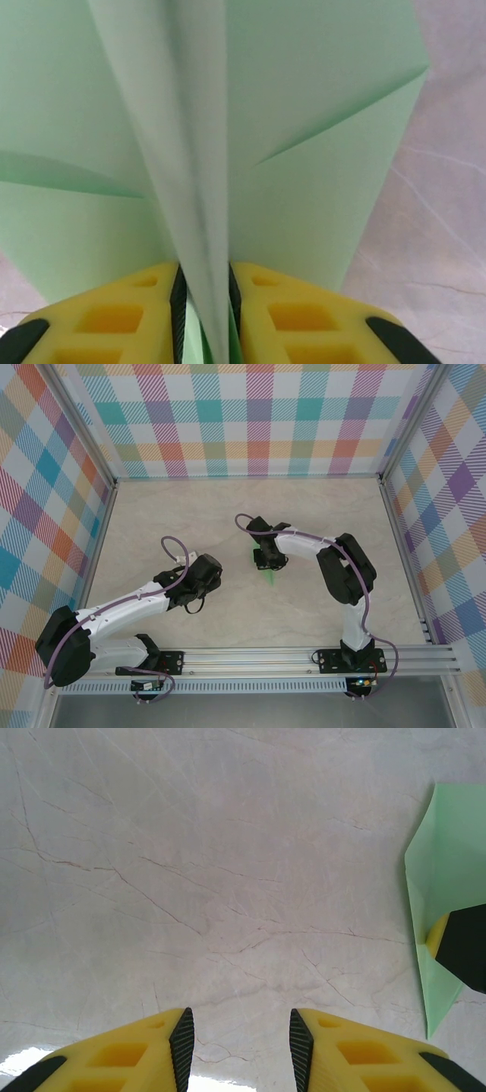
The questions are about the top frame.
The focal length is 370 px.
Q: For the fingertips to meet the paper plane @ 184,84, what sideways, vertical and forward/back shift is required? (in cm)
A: 0.5 to the left, 4.7 up, 1.3 forward
